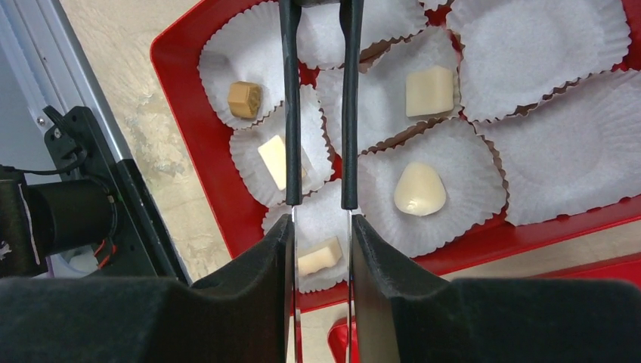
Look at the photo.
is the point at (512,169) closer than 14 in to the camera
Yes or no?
yes

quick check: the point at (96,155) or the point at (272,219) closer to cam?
the point at (272,219)

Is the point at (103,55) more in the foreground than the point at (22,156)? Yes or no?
yes

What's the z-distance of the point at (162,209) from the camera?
approx. 12.2 in

